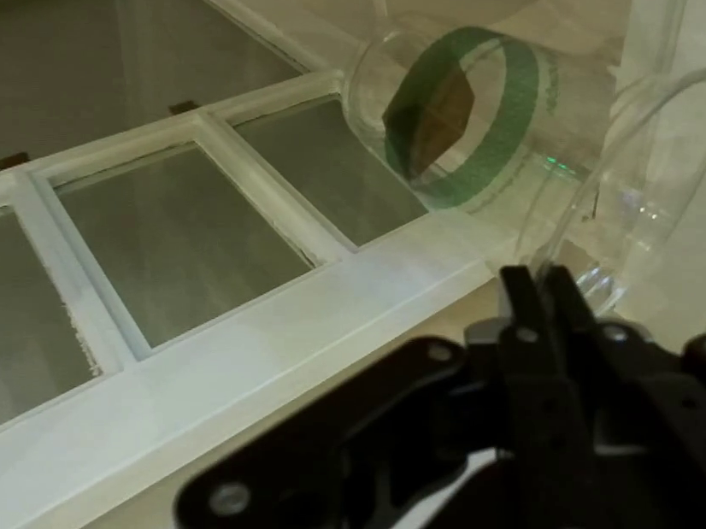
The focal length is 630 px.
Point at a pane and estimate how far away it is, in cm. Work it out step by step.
Location: (188, 249)
Edge pixels: (107, 274), (241, 194)
Span in the image = sqrt((241 - 107)^2 + (274 - 194)^2) = 156 px
Actual span: about 10.0 cm
Depth = focal length * actual span / span in the image = 630 * 10.0 / 156 = 40.4 cm
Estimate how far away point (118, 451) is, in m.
0.276
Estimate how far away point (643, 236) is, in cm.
37.2
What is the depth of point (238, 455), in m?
0.093
